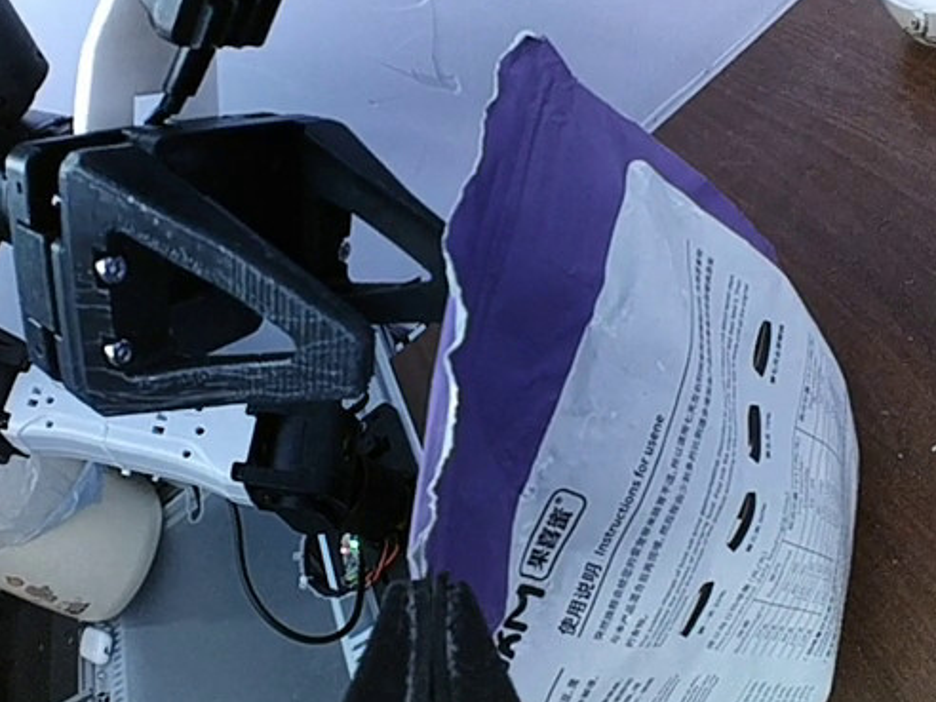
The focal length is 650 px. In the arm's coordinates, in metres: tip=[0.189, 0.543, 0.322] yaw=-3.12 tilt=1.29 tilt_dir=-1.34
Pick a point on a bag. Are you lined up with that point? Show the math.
Bag: pixel (642, 476)
Where the gripper would land, going straight down: (634, 664)
Error right in the picture: about 0.019 m
Error up in the picture: about 0.042 m
Picture right, in the arm's axes = (cos(yaw), sin(yaw)) = (cos(-3.12), sin(-3.12)) = (-1.000, -0.022)
Picture up, in the arm's axes = (-sin(yaw), cos(yaw)) = (0.022, -1.000)
Move = error right * picture right + error up * picture up = 0.019 * (-1.000, -0.022) + 0.042 * (0.022, -1.000) = (-0.018, -0.042) m
New position = tip + move = (0.189, 0.543) + (-0.018, -0.042) = (0.171, 0.501) m
Distance to move = sqrt((-0.018)^2 + (-0.042)^2) = 0.046 m
Lined up (within 0.02 m)? 0.046 >= 0.02, so no
